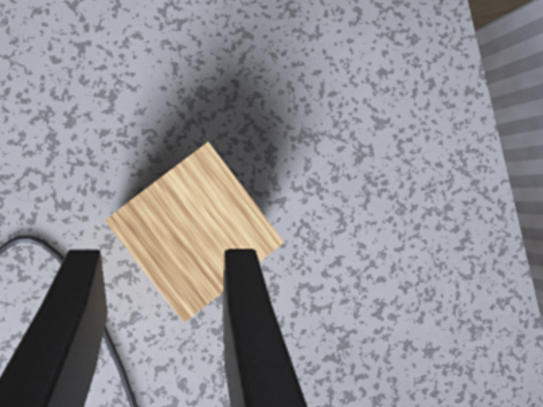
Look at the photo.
Prompt: Depth-wise, which is further back, the cube at (192, 230) or the surface at (300, 134)? Answer in a sentence.
Response: Of the pair the cube at (192, 230) and the surface at (300, 134), the one farther out is the surface at (300, 134).

Prompt: the depth at the surface at (97, 148)? Roughly is fine. Answer in a sentence.
Response: From the viewpoint of this photo, the surface at (97, 148) is 27 cm away.

Prompt: i need the depth for the surface at (538, 398)
Roughly is fine. Answer in a sentence.
Response: The depth of the surface at (538, 398) is 32 cm.

Prompt: In this picture, how far from the camera is the surface at (344, 94)? Roughly is fine. Answer in a sentence.
Response: The picture puts the surface at (344, 94) at a depth of 29 cm.

